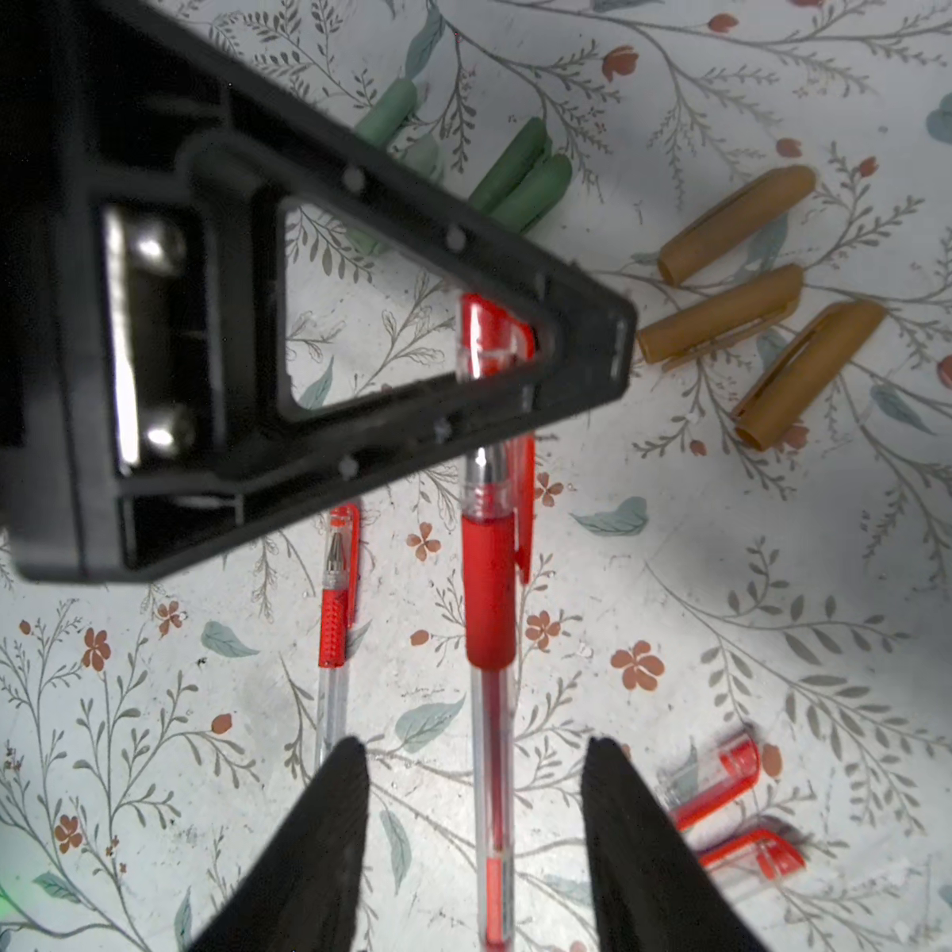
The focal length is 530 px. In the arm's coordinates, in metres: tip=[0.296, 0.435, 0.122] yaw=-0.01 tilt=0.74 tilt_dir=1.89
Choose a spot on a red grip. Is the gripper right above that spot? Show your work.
Red grip: pixel (334, 600)
Going straight down, the gripper lands at: (568, 685)
Gap right in the image ≈ -0.093 m
Gap up in the image ≈ 0.027 m
Image right, in the arm's axes = (cos(yaw), sin(yaw)) = (cos(-0.01), sin(-0.01)) = (1.000, -0.010)
Image up, in the arm's axes = (-sin(yaw), cos(yaw)) = (0.010, 1.000)
Move = gap right · image right + gap up · image up = -0.093 · (1.000, -0.010) + 0.027 · (0.010, 1.000) = (-0.093, 0.028) m
Target = tip + move = (0.296, 0.435) + (-0.093, 0.028) = (0.203, 0.463) m
Length of the move = √((-0.093)² + 0.028²) = 0.097 m
Lined up (within 0.02 m)? 0.097 ≥ 0.02, so no
